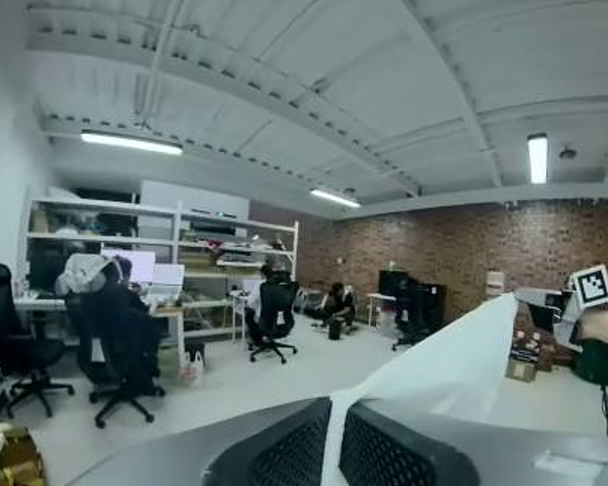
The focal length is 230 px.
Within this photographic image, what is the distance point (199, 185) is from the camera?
3678 mm

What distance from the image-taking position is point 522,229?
8.450 feet

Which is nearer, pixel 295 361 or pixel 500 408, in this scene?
pixel 500 408

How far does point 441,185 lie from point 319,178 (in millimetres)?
2269

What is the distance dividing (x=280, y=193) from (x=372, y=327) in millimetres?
3282

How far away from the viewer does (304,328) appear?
13.144 ft

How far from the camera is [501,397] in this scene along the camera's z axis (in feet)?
4.72

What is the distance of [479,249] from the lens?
3071 mm

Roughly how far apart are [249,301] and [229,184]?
218.6cm

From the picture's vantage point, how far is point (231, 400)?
1.65m

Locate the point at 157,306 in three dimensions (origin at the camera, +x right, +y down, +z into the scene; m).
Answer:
(-1.439, 0.571, 1.975)

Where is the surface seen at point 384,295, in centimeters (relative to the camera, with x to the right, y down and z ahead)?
(142.9, 92.1, 379.0)

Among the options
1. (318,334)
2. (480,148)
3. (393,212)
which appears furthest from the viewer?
(393,212)

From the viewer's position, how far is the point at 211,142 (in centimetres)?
313.5

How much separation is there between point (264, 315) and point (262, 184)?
261.9 centimetres

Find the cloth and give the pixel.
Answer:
(471, 354)

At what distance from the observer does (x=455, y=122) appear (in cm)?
210.0

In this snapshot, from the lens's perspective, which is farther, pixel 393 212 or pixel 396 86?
pixel 393 212
